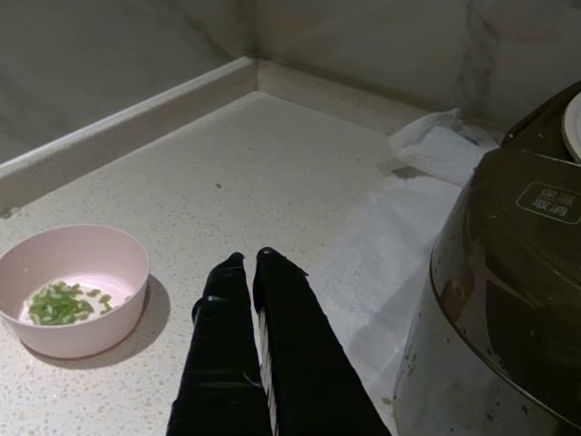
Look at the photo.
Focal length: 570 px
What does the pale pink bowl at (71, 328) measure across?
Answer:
Roughly 11.6 centimeters.
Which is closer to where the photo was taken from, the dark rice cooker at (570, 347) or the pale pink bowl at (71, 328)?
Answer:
The dark rice cooker.
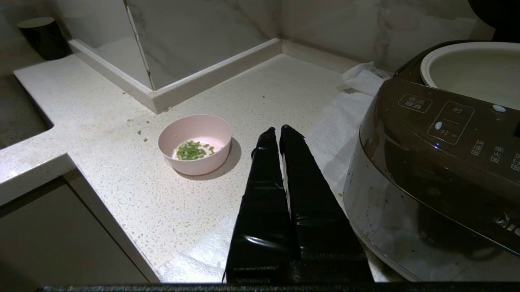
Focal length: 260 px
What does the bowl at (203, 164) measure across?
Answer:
Roughly 11.6 centimeters.
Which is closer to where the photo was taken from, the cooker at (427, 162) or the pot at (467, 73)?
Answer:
The cooker.
